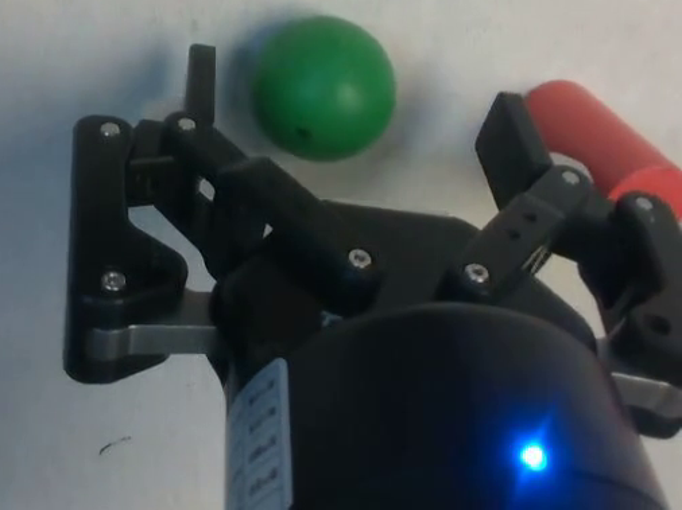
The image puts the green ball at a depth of 22.8 cm.
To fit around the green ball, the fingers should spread 4.2 cm.
